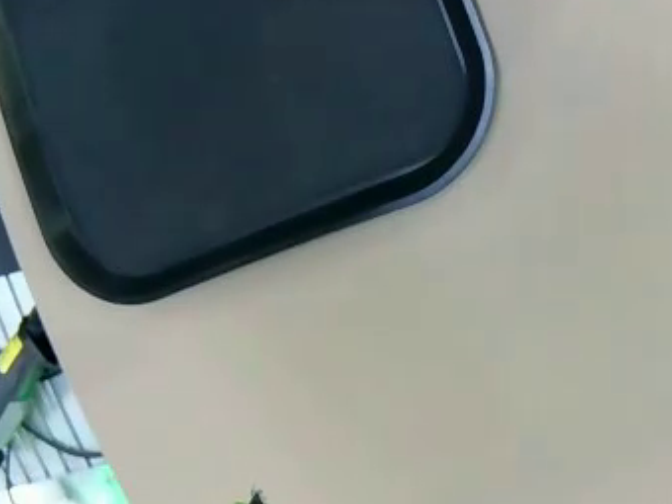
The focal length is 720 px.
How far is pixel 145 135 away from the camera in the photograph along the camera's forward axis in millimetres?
377

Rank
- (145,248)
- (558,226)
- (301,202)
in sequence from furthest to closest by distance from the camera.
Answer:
1. (145,248)
2. (301,202)
3. (558,226)

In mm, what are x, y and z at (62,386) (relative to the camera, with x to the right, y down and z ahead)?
(-251, 115, 612)

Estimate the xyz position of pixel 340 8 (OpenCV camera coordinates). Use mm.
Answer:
(0, -118, 335)

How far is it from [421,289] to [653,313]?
11.6 cm

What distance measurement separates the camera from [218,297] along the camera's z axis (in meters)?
0.38

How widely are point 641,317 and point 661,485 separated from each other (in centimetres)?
9.7

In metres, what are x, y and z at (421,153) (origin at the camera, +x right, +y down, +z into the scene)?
(0.040, -0.047, 0.337)

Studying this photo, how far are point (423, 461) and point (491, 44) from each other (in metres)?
0.22

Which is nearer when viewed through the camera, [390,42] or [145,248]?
[390,42]

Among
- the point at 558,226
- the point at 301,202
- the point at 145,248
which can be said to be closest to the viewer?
the point at 558,226

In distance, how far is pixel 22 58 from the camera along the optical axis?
0.39 meters

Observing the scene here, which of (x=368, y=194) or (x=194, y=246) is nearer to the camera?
(x=368, y=194)

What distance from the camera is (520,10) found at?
0.31m

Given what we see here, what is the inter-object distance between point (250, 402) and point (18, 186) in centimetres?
19.1

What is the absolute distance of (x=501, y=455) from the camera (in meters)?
0.36

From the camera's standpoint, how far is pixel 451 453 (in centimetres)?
36.6

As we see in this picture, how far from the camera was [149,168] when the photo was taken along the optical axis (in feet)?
1.25

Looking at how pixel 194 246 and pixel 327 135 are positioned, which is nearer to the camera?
pixel 327 135

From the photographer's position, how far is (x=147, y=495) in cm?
42.6

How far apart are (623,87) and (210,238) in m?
0.22

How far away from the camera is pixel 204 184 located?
14.66 inches

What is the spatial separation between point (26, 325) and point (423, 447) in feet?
1.20
